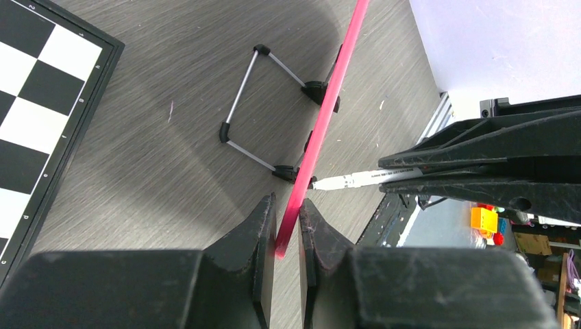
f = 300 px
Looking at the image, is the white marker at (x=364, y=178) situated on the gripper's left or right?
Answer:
right
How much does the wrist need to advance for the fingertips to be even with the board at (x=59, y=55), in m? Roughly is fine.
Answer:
0.15
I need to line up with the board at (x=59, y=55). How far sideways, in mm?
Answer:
197 to the left
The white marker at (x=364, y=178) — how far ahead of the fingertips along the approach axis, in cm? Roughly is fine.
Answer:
4
